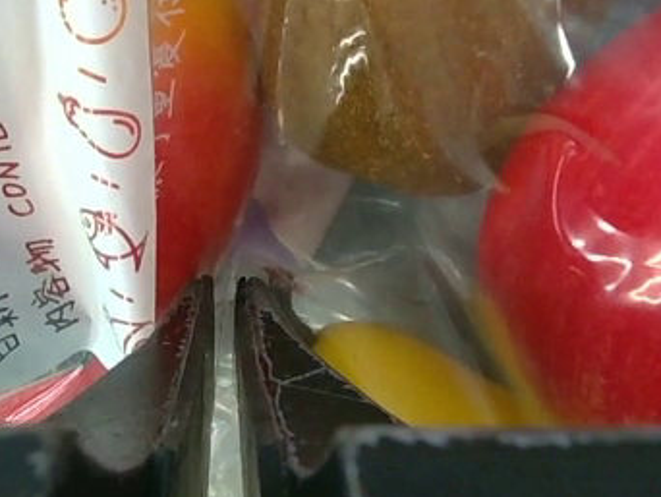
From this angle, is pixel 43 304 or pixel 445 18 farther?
pixel 445 18

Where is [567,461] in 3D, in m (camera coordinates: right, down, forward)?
(0.010, 0.009, 0.036)

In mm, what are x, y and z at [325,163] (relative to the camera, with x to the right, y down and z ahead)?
(-1, -18, 160)

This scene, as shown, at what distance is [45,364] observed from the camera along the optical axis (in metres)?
0.133

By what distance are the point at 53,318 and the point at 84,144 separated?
1.33 inches

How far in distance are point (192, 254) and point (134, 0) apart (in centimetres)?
4.8

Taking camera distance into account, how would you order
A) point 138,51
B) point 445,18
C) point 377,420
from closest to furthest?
point 377,420 < point 138,51 < point 445,18

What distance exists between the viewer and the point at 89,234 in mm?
122

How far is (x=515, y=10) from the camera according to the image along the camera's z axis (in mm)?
148

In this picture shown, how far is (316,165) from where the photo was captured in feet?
0.529

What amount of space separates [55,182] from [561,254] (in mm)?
88

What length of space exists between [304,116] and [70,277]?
59 millimetres

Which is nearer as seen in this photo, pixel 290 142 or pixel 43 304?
pixel 43 304

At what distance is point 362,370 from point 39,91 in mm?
81

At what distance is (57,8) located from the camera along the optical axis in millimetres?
108

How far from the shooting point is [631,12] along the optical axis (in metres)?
0.147

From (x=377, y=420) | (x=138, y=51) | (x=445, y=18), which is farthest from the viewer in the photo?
(x=445, y=18)

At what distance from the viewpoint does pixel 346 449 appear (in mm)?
39

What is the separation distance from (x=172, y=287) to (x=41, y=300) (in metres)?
0.023

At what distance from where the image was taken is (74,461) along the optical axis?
0.037m

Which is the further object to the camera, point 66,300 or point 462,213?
point 462,213

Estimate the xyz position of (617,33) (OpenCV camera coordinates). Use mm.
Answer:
(53, -40, 147)

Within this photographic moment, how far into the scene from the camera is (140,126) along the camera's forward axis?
118 millimetres
